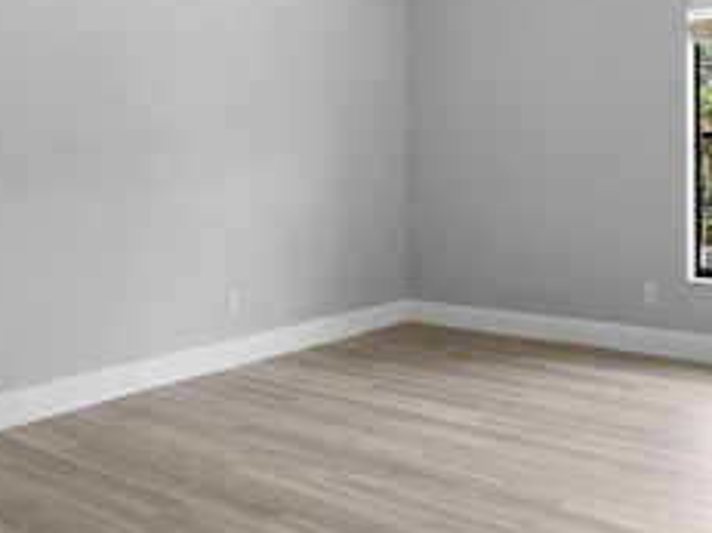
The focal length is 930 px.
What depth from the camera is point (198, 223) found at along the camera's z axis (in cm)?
520

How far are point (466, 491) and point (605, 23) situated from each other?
354 centimetres

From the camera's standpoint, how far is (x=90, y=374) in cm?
461

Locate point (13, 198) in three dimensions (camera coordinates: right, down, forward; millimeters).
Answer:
(-1599, -319, 4189)

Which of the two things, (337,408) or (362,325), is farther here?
(362,325)

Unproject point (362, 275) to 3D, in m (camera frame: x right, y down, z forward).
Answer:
(0.02, 0.05, 6.51)

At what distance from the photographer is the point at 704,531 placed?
3222mm

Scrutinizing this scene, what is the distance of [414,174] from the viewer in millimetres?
6860

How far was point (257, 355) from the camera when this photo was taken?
18.5ft

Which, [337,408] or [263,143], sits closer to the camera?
[337,408]

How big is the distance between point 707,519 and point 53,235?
3.01 m

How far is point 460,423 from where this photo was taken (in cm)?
441

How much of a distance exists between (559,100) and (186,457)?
3580 mm

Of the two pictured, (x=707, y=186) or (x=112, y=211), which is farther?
(x=707, y=186)

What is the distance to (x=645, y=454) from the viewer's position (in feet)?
13.1

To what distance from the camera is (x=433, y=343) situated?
20.2 ft

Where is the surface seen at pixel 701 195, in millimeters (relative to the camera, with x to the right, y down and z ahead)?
(2095, -455, 5911)

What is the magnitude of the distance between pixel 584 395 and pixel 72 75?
9.94 ft

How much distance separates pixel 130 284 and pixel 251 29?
174cm

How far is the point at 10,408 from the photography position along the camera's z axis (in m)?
4.23

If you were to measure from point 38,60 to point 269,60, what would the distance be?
170cm
